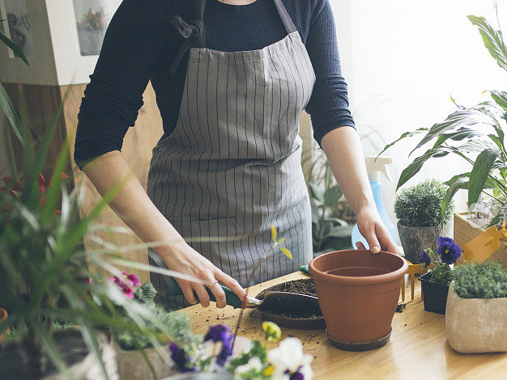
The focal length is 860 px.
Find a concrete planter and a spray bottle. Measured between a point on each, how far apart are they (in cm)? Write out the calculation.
Concrete planter: at (483, 323), depth ≈ 149.1 cm
Spray bottle: at (377, 197), depth ≈ 205.6 cm
Offset across the image ≈ 27.2 cm
Depth offset = 205.6 - 149.1 = 56.5 cm
Distance = √(offset across the image² + depth offset²) = √(27.2² + 56.5²) = 62.7 cm
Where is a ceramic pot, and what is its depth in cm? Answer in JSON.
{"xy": [358, 296], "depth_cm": 149.1}
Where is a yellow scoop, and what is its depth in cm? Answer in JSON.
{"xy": [497, 235], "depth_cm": 161.8}
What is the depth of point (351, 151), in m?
1.97
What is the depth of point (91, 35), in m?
2.61
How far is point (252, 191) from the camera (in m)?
1.96
